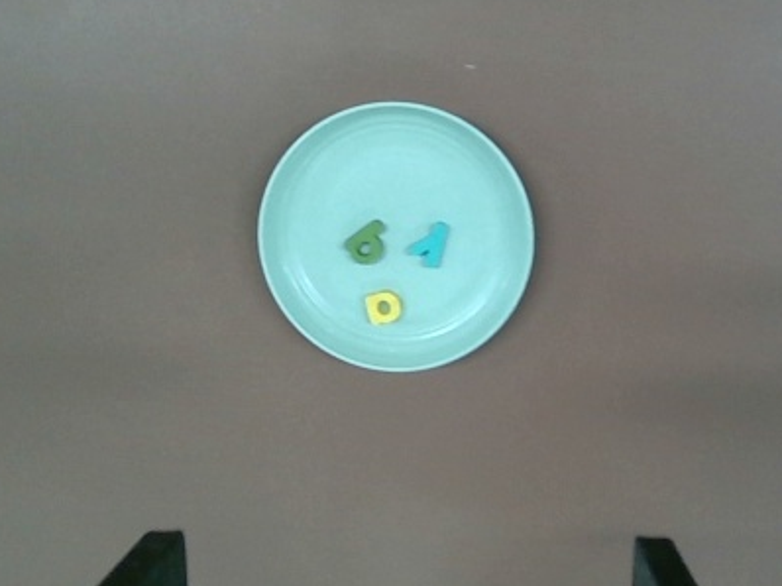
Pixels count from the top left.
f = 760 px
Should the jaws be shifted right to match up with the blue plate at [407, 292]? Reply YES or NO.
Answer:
NO
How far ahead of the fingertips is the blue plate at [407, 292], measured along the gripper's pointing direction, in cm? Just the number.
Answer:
41.8
